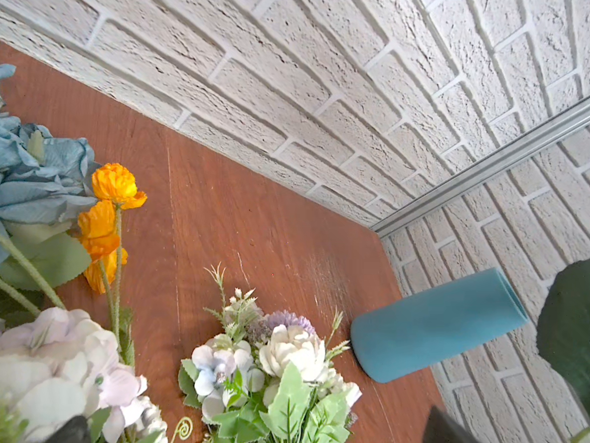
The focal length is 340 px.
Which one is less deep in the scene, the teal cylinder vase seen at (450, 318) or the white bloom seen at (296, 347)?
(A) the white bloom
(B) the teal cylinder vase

A

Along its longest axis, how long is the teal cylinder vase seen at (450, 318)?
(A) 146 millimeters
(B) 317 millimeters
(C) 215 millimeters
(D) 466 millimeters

C

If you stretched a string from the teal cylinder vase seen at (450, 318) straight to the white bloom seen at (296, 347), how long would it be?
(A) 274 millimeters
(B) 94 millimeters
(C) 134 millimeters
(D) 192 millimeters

A

